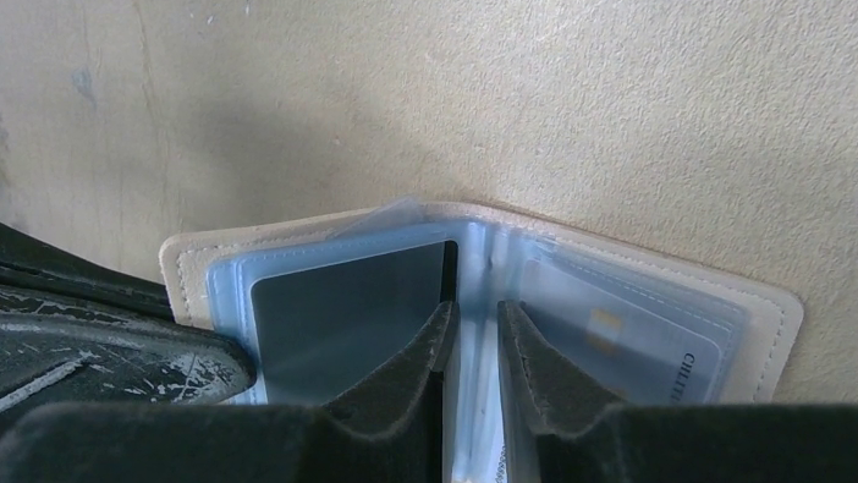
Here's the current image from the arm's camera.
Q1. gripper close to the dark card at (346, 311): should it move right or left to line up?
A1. left

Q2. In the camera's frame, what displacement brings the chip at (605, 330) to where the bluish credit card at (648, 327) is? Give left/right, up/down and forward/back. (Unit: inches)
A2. right: 0.4 inches / up: 0.1 inches / back: 0.2 inches

